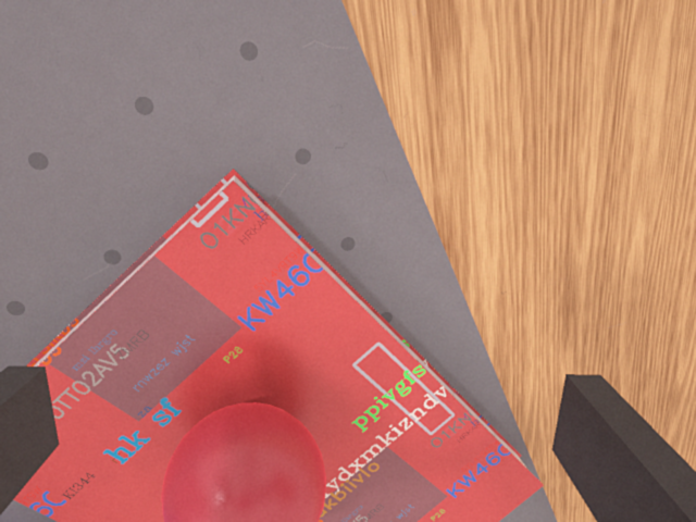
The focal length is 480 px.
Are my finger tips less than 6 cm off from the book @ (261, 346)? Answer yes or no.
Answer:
no
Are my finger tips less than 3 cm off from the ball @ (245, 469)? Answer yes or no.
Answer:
no
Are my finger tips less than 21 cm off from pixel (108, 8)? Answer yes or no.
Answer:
yes
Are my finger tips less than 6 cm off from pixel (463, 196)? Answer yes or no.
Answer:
no
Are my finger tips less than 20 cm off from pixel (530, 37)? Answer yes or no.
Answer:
yes
